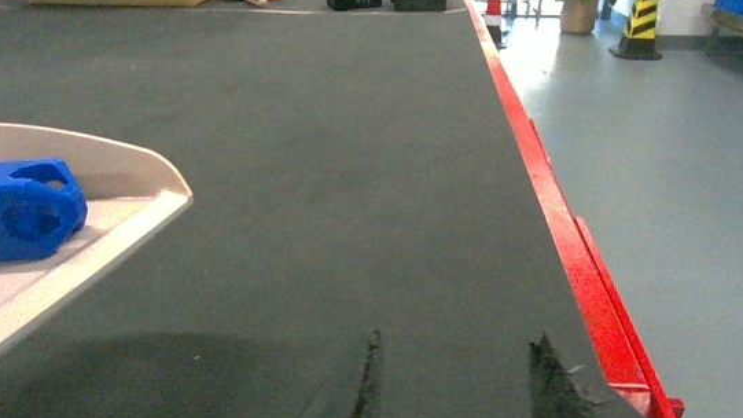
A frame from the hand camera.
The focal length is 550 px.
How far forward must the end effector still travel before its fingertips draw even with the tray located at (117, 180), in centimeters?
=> I'd say 24.5 cm.
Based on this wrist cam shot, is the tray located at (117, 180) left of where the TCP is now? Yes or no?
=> yes
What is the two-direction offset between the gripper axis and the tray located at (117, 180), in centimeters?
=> The gripper should go 20.1 cm left and 8.6 cm down.
